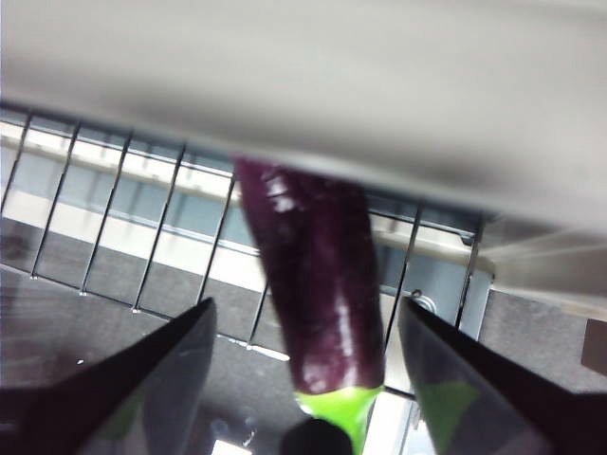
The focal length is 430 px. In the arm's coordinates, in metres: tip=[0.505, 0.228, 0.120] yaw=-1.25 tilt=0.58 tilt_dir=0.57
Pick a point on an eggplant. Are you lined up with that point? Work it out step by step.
Eggplant: at (308, 220)
Spot straight below the gripper: (310, 308)
Error right in the picture: about 0.003 m
Error up in the picture: about 0.024 m
Picture right, in the arm's axes = (cos(yaw), sin(yaw)) = (cos(-1.25), sin(-1.25)) = (0.315, -0.949)
Picture up, in the arm's axes = (-sin(yaw), cos(yaw)) = (0.949, 0.315)
Move = error right * picture right + error up * picture up = 0.003 * (0.315, -0.949) + 0.024 * (0.949, 0.315) = (0.024, 0.005) m
New position = tip + move = (0.505, 0.228) + (0.024, 0.005) = (0.529, 0.233) m
Distance to move = sqrt(0.024^2 + 0.005^2) = 0.025 m
Lined up (within 0.02 m)? 0.025 >= 0.02, so no
